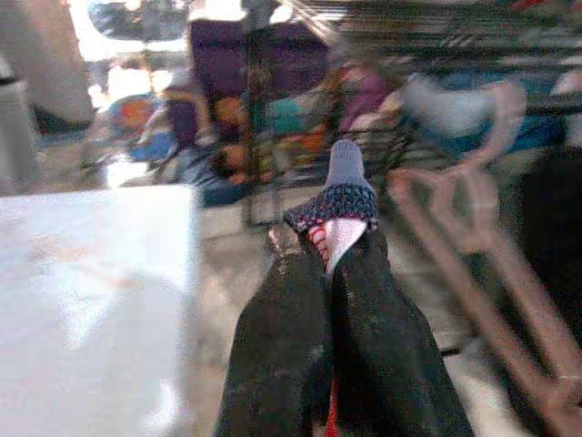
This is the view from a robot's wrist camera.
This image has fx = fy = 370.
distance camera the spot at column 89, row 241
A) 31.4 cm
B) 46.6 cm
A

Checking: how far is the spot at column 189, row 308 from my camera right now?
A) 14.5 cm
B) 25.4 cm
B

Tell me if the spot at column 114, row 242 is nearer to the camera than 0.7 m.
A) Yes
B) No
A

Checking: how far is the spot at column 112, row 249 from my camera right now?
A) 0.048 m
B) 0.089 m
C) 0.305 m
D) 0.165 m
C

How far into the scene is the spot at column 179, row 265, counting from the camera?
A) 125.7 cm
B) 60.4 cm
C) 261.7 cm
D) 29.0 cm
D

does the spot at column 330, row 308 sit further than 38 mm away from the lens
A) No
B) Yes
B

